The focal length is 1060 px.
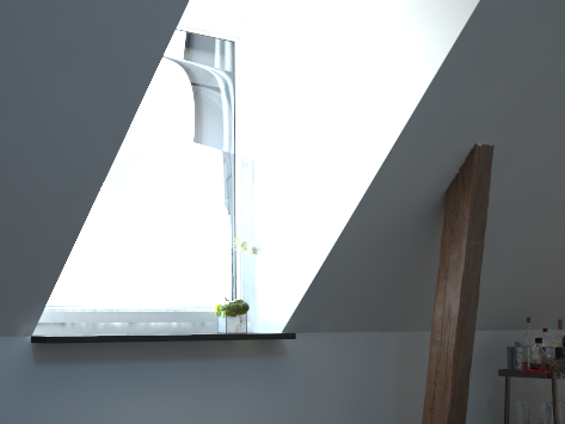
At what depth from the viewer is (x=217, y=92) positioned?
11003 millimetres

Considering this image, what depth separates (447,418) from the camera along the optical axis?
5248 mm

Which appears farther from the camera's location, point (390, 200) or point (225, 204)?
point (225, 204)

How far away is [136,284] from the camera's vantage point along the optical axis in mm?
20799

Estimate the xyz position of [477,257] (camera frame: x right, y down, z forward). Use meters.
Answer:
(0.94, 0.22, 5.30)

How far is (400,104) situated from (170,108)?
6.18 meters

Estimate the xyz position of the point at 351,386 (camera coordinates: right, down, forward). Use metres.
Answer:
(0.36, 0.91, 5.64)

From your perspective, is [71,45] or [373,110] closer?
[71,45]

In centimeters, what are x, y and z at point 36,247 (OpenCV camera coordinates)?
(-94, 14, 400)

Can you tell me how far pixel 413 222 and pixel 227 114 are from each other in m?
5.96

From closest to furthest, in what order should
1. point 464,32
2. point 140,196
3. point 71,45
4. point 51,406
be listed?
point 71,45 < point 51,406 < point 464,32 < point 140,196

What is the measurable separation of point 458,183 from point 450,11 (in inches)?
37.4

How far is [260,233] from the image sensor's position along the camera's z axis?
17.9 ft

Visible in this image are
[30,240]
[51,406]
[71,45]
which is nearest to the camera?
[71,45]

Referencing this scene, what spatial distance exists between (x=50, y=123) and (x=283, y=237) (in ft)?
6.24

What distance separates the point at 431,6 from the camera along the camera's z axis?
188 inches

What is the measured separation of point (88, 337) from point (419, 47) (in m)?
1.94

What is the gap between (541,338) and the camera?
6.12 meters

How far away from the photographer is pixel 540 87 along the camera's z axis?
17.2ft

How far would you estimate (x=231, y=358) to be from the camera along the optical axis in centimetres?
506

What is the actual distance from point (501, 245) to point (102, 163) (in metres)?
2.79

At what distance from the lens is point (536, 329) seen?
271 inches

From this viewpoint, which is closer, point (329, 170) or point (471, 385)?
point (329, 170)
